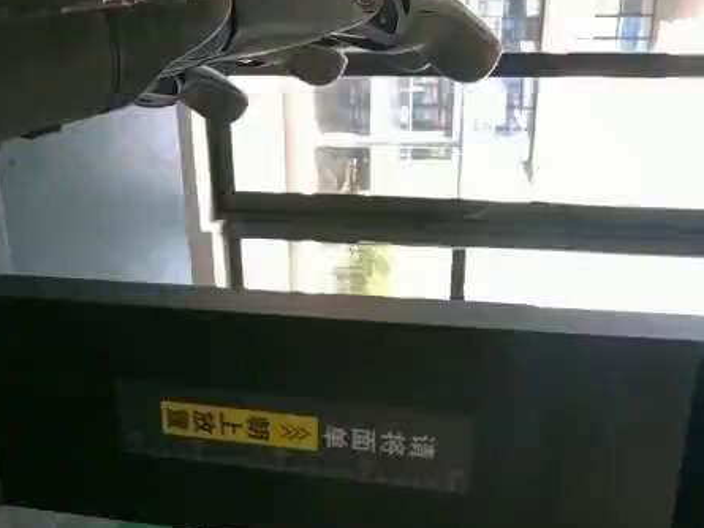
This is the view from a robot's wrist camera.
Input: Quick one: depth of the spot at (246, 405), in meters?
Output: about 0.365 m
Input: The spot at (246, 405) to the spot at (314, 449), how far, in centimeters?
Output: about 4.4 cm
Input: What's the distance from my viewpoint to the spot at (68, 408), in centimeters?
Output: about 38.5 cm
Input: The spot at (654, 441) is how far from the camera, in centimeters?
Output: about 33.1 cm
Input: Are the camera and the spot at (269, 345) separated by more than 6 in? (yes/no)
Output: yes
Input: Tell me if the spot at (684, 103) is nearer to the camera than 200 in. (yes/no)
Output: yes
